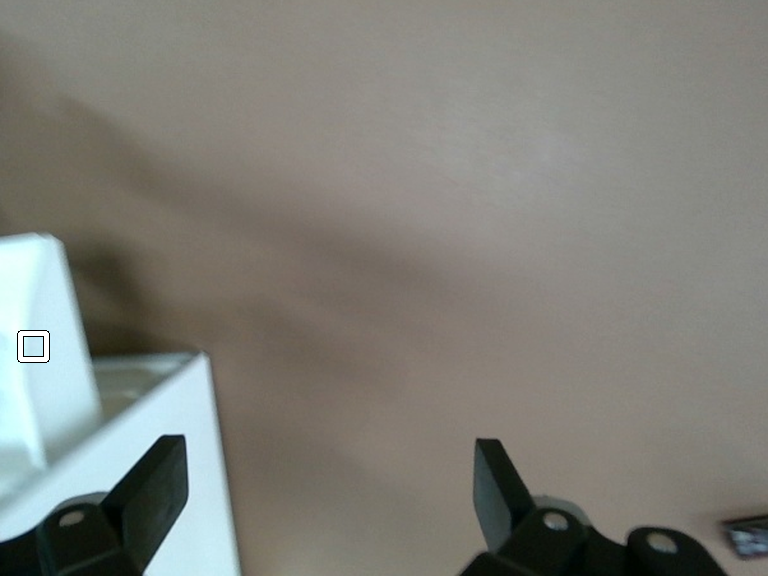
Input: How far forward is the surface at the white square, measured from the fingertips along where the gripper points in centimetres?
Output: 14.5 cm
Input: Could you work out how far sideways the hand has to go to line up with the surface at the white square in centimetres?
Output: left: 19.7 cm
